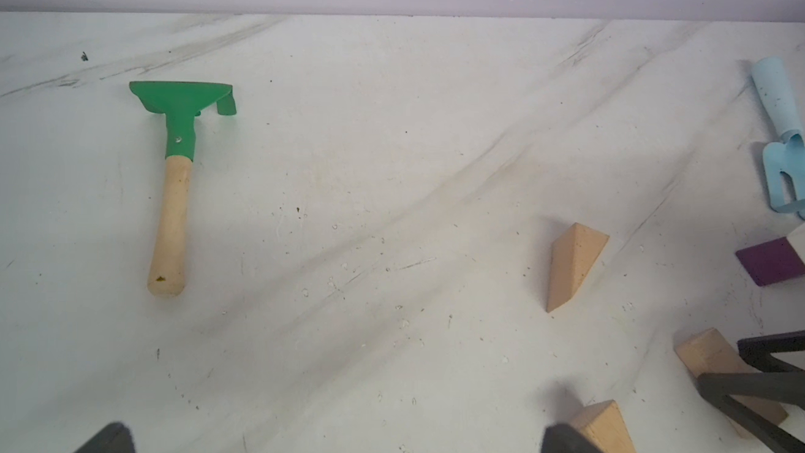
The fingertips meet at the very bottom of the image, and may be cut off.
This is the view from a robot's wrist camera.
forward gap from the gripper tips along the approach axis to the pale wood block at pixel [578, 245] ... 7.3 in
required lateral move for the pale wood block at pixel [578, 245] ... Right
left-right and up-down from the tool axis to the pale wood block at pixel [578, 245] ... Right: 6.5 in, down: 2.4 in
